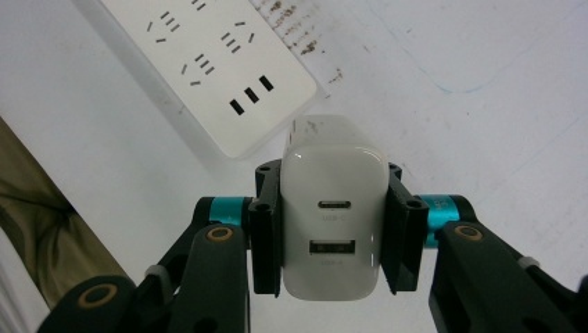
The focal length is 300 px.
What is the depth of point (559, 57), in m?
0.25
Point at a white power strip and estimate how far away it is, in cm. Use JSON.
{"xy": [241, 83], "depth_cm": 22.2}
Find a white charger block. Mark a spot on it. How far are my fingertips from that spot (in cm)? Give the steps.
Where the fingertips would meet: pixel (317, 183), depth ≈ 11.2 cm
White charger block: pixel (333, 175), depth ≈ 8.2 cm
Forward = object depth - fingertip depth = 8.2 - 11.2 = -3.0 cm
Right of the fingertips ≈ 0.2 cm
Down from the fingertips ≈ -0.4 cm
Total distance = √(forward² + right² + down²) = √((-3.0)² + 0.2² + (-0.4)²) = 3.0 cm
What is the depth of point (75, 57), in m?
0.25
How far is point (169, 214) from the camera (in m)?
0.25
